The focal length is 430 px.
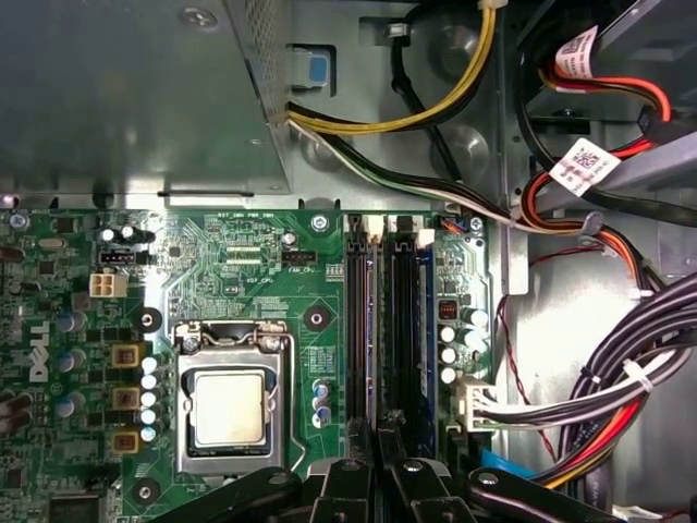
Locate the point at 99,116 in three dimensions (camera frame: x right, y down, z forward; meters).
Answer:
(-0.064, -0.039, 0.111)

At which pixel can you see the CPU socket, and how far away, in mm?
(230, 406), 187 mm

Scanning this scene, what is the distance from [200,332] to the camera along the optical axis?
19.1 cm

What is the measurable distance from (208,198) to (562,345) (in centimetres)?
19.0

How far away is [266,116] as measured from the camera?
4.42 inches

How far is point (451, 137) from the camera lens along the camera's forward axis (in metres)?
0.215

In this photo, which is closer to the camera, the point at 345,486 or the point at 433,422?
the point at 345,486

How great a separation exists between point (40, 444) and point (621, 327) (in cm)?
24.2

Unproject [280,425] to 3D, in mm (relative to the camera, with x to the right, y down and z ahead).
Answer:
(-29, 69, 189)

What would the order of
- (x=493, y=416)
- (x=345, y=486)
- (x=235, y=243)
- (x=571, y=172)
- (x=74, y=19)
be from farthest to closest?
(x=235, y=243) > (x=493, y=416) > (x=571, y=172) > (x=345, y=486) > (x=74, y=19)

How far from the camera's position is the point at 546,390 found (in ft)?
0.714

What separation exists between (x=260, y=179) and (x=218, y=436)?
11.2cm

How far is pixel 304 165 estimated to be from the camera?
21.0cm

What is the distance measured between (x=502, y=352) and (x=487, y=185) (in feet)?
0.272

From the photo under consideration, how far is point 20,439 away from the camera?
0.611 feet

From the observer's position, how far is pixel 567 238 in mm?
220

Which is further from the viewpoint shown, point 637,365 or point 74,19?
point 637,365

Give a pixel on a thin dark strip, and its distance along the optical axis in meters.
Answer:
(378, 328), 0.186 meters

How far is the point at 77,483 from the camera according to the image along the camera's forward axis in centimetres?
18.7
